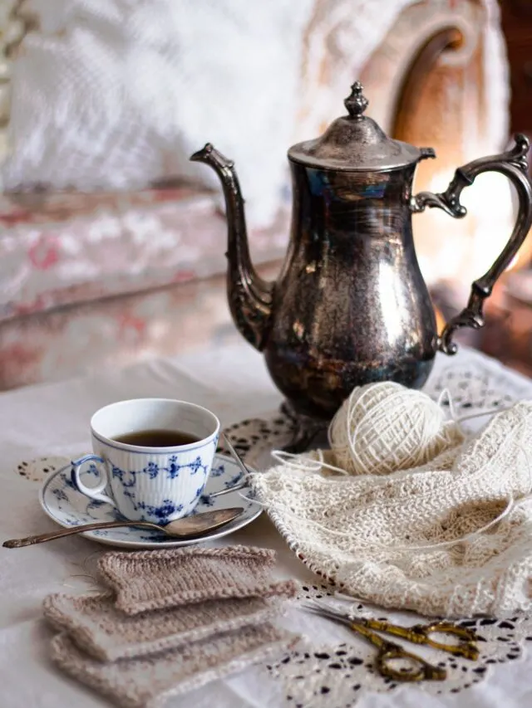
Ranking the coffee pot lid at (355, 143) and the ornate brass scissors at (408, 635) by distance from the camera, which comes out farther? the coffee pot lid
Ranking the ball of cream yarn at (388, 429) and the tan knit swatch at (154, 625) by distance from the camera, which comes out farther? the ball of cream yarn
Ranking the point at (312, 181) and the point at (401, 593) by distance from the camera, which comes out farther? the point at (312, 181)
